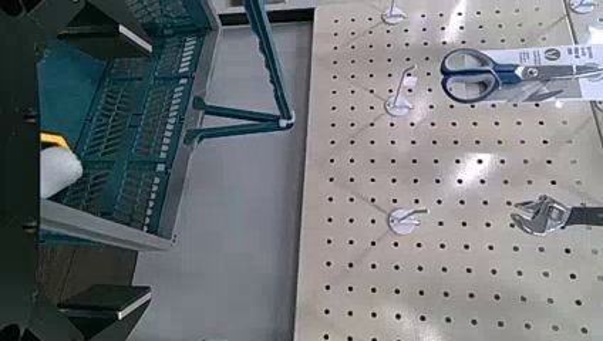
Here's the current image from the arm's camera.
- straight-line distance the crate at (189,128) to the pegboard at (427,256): 0.33 m
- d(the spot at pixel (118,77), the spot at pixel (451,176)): 0.46 m
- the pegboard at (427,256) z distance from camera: 0.39 m
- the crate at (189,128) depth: 0.35 m
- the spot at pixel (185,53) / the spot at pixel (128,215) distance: 0.22 m
